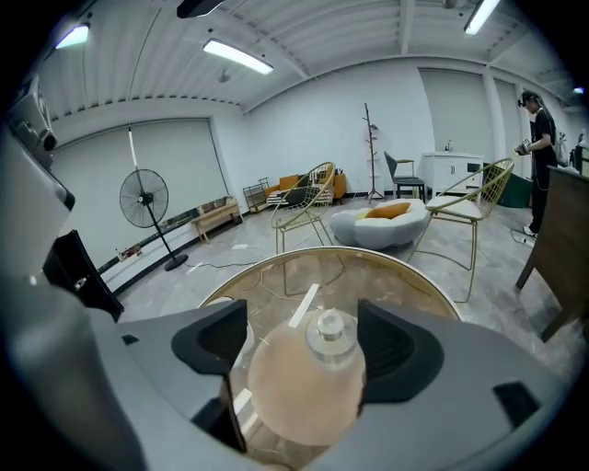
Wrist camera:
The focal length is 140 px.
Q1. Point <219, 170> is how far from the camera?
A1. Approximately 2.92 m.

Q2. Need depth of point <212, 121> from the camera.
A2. Approximately 2.40 m.

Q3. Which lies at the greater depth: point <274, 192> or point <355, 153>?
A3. Point <274, 192>.

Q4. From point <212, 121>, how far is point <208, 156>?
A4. Approximately 0.86 m.

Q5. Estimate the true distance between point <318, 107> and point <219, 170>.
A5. Approximately 2.63 m.

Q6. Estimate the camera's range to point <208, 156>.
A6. Approximately 2.63 m.

